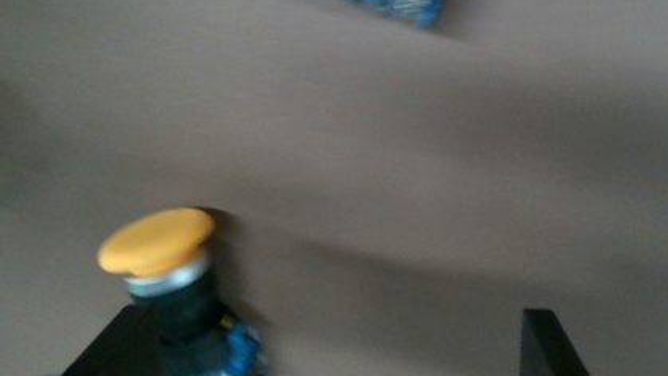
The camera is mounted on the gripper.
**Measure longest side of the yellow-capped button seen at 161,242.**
It measures roughly 39 mm.

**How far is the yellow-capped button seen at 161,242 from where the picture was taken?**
Its depth is about 212 mm.

